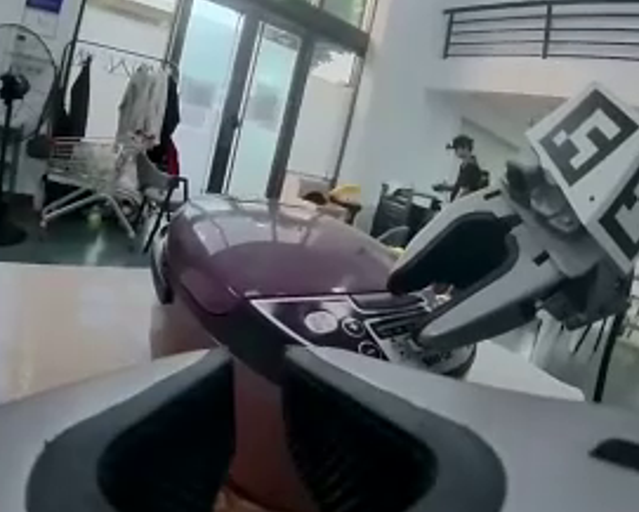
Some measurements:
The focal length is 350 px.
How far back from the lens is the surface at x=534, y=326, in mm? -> 3341 millimetres
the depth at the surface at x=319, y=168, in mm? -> 4707 millimetres
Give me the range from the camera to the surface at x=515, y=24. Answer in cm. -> 408.1 centimetres
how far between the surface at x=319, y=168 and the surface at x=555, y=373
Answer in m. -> 3.496 metres
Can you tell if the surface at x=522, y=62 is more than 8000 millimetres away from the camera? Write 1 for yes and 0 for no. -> 0
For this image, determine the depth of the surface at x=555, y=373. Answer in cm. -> 242.1 centimetres
